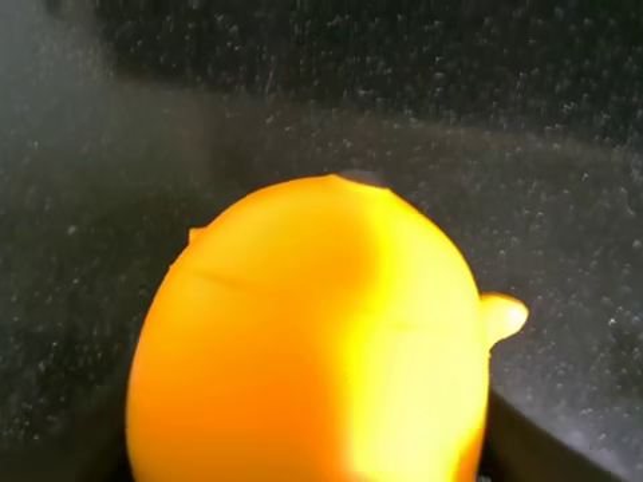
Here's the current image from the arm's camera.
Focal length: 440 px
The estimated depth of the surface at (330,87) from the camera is 217 millimetres.
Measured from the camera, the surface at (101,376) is 184 millimetres away.
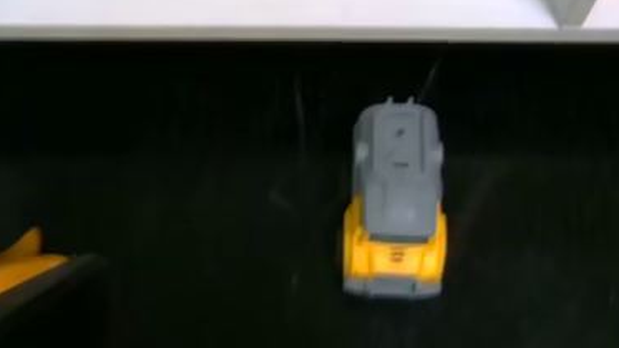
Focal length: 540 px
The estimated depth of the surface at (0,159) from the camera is 379 millimetres.
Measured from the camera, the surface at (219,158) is 374 millimetres away.
